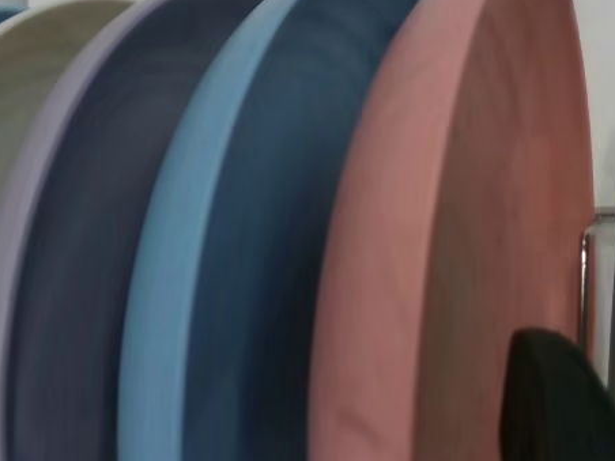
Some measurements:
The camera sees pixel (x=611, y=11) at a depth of 308 mm.
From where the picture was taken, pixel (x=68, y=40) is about 215 mm away.
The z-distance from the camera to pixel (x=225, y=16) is 208 mm.
